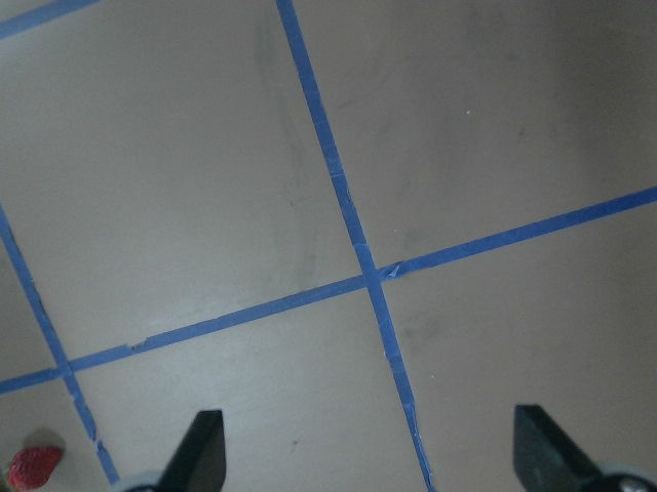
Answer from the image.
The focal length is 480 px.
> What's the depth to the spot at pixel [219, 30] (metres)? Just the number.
0.312
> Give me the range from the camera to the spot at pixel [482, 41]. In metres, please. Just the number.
0.306
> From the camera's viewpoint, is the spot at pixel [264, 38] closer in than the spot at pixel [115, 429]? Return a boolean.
true
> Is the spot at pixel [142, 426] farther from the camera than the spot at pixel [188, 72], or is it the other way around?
spot at pixel [142, 426]
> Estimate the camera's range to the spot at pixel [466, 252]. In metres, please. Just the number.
0.334
